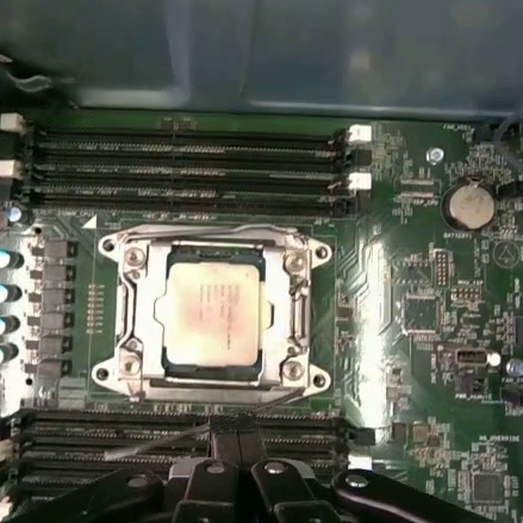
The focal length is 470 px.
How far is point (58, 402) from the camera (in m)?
0.203
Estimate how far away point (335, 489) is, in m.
0.106
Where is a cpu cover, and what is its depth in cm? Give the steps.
Location: (141, 317)
Opposite edges: (118, 311), (310, 315)
Span in pixels = √((310 - 118)² + (315 - 311)²) = 192 px
Actual span ≈ 8.2 cm
Distance from the camera = focal length × actual span / span in pixels = 470 × 8.2 / 192 = 20.1 cm
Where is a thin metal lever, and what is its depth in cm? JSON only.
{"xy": [151, 443], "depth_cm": 20.0}
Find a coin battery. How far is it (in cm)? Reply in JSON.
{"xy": [471, 206], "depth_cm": 20.7}
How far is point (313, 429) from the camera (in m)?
0.199
